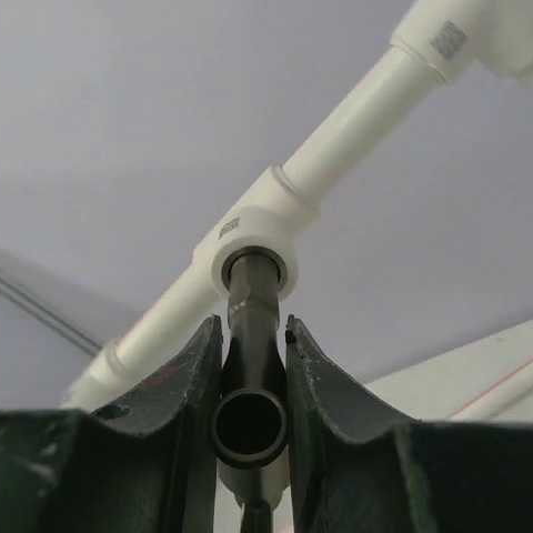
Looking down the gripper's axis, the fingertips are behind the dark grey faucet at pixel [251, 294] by 13 millimetres.
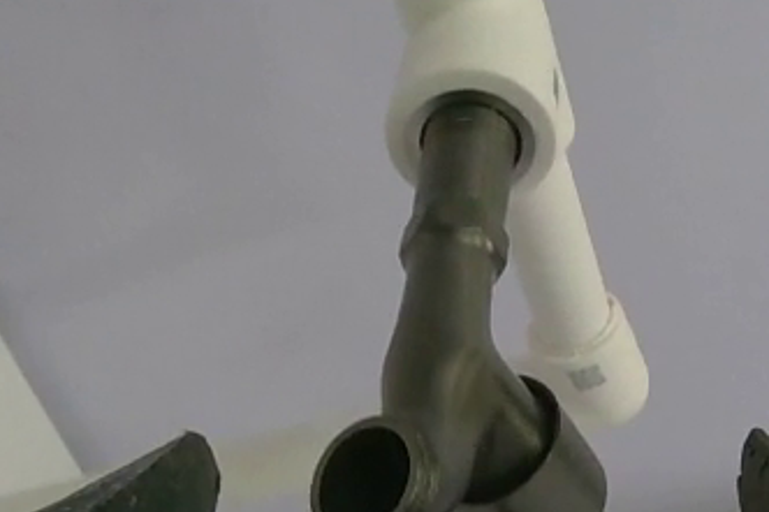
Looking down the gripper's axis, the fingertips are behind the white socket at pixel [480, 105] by 83 millimetres.
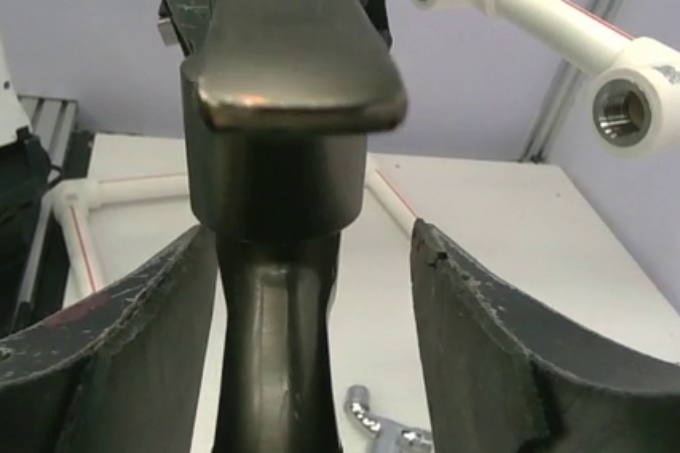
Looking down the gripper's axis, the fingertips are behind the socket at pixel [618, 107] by 100 millimetres.
